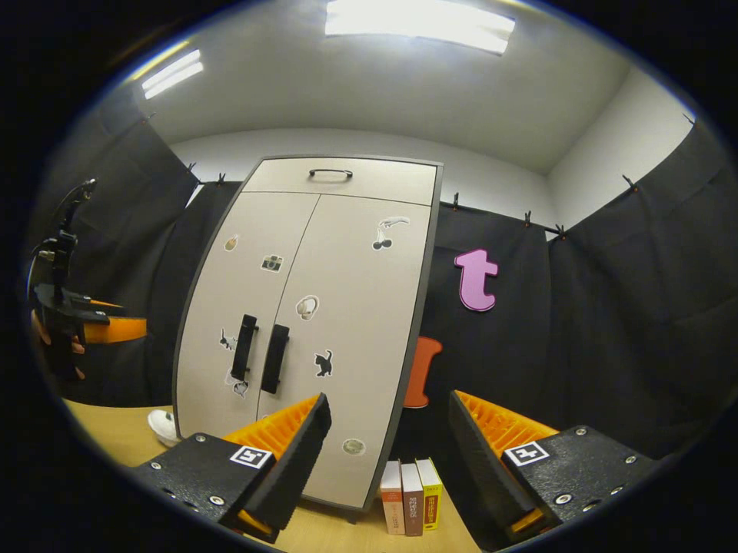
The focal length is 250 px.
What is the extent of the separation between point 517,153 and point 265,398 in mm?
3049

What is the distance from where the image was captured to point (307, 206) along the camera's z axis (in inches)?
21.80

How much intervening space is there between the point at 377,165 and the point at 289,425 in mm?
652

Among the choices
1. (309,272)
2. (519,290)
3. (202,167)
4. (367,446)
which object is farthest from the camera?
(202,167)

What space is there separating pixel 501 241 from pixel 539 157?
6.758 feet

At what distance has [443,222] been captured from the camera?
1101mm

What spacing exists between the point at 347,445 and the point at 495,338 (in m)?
0.74

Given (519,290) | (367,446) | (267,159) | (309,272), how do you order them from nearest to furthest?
(367,446)
(309,272)
(267,159)
(519,290)

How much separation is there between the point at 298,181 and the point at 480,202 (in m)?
1.86

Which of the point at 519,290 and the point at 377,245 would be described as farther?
the point at 519,290

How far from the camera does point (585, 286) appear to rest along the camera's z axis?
2.313ft

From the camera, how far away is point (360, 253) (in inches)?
19.29

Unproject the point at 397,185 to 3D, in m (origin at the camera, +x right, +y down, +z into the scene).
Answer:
(0.066, -0.250, 0.554)

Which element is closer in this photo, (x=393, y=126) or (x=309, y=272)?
(x=309, y=272)

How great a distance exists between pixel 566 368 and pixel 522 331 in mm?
269

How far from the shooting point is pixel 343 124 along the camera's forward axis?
2.19 meters

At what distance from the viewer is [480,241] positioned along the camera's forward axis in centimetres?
102.6

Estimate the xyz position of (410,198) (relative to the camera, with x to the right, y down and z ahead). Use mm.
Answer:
(92, -204, 533)

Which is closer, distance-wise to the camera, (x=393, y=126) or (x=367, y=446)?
(x=367, y=446)

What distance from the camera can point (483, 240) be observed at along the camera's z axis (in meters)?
1.02

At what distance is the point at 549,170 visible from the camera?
2056mm

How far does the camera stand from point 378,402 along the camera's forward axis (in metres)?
0.38

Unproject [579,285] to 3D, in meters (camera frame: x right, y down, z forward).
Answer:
(0.854, 0.035, 0.733)
